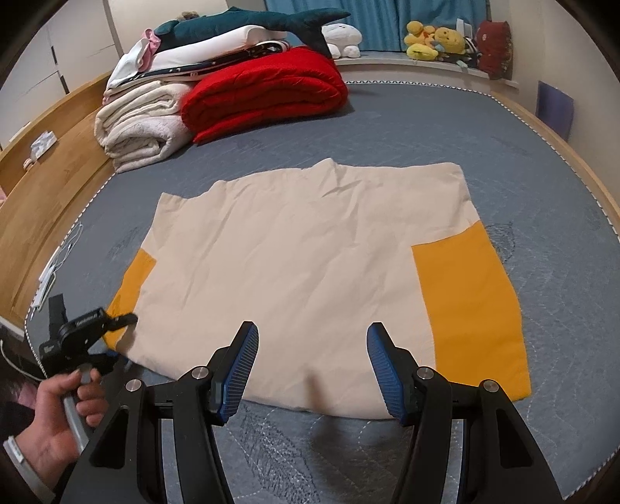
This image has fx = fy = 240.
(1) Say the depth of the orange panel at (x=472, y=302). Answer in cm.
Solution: 23.8 cm
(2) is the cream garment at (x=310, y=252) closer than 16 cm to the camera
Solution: no
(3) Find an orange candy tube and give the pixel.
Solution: no orange candy tube visible
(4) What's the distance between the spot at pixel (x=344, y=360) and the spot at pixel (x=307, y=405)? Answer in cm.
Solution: 6.1 cm
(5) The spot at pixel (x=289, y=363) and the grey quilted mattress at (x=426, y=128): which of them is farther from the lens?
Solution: the grey quilted mattress at (x=426, y=128)
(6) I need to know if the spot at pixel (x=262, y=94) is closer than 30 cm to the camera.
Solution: no
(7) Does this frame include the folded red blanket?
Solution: yes
